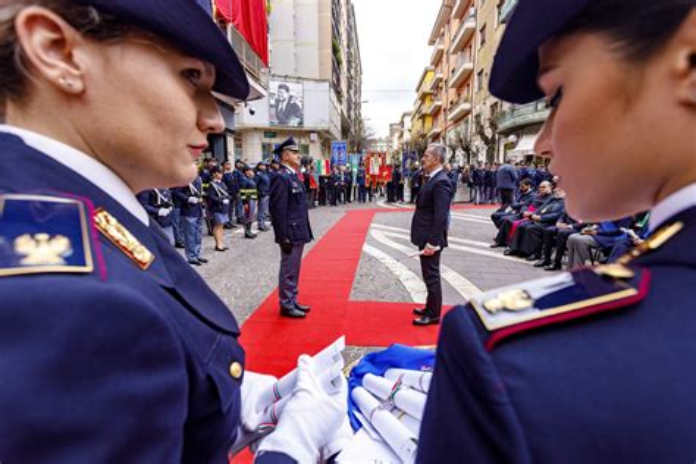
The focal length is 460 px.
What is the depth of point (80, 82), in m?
1.369
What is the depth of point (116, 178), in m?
1.465
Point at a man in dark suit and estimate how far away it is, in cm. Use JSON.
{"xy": [432, 229], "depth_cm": 430.0}
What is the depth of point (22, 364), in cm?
117.0
